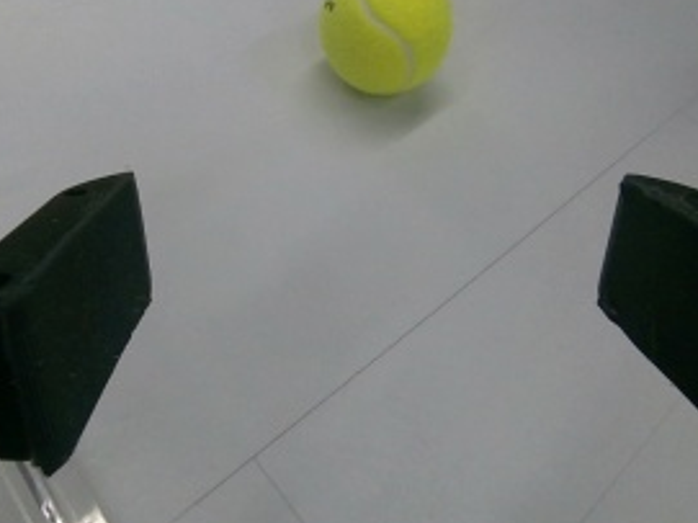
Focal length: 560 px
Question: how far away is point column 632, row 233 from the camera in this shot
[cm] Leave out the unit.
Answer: 9.2

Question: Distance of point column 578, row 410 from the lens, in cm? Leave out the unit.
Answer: 22.5

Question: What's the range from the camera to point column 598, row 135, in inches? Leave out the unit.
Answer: 12.2

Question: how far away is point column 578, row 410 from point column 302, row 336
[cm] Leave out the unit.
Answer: 11.4

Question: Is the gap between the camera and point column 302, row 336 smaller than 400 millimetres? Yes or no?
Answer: Yes

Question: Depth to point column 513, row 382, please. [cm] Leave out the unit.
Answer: 22.7

